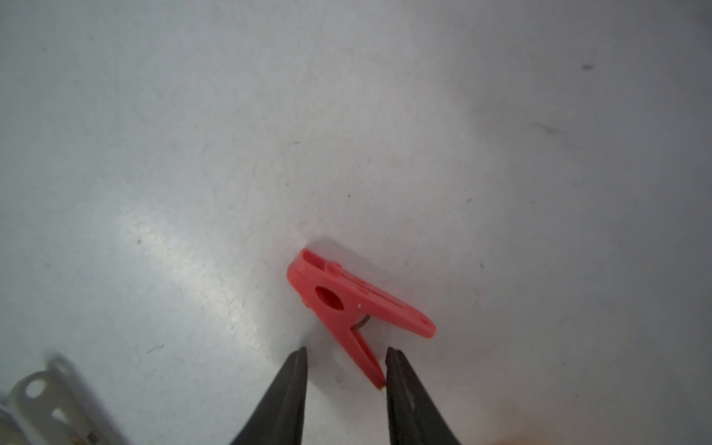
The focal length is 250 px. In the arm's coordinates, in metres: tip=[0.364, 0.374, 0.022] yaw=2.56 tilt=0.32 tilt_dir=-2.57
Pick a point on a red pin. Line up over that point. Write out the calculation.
Red pin: pixel (342, 299)
Going straight down, the gripper lands at: (348, 358)
Error right in the picture ≈ -0.004 m
Error up in the picture ≈ 0.030 m
Picture right, in the arm's axes = (cos(yaw), sin(yaw)) = (cos(2.56), sin(2.56)) = (-0.836, 0.549)
Picture up, in the arm's axes = (-sin(yaw), cos(yaw)) = (-0.549, -0.836)
Move = error right * picture right + error up * picture up = -0.004 * (-0.836, 0.549) + 0.030 * (-0.549, -0.836) = (-0.013, -0.027) m
Goal = tip + move = (0.364, 0.374) + (-0.013, -0.027) = (0.351, 0.347) m
Length of the move = sqrt((-0.013)^2 + (-0.027)^2) = 0.030 m
Lined up before the move (within 0.02 m)? 0.030 >= 0.02, so no
